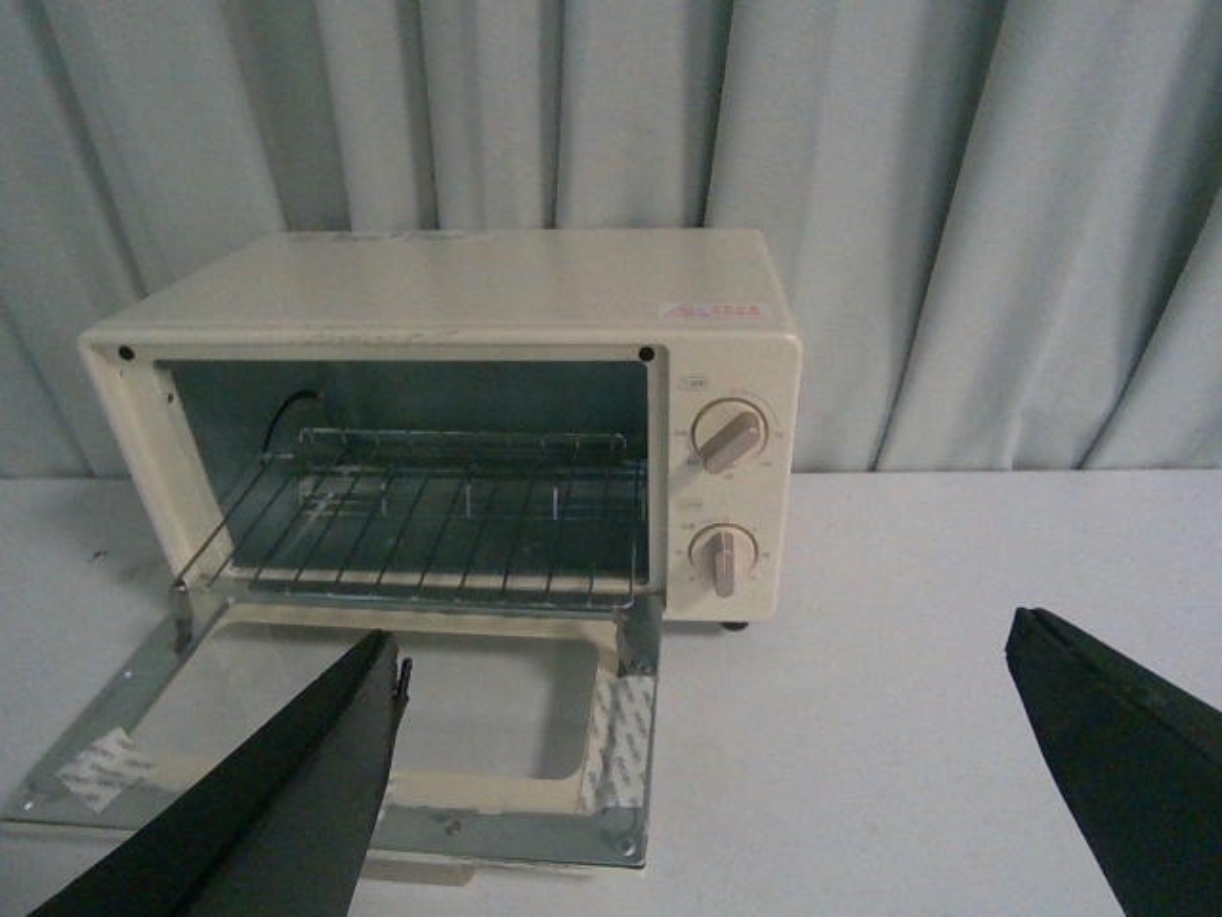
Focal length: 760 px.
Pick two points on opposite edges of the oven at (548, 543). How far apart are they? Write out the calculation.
Real size ≈ 35.0 cm
Edge pixels: (146, 504), (777, 566)
Apparent size = √((777 − 146)² + (566 − 504)²) = 634 px
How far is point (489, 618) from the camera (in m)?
0.460
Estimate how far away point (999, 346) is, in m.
0.557
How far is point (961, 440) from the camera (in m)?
0.610
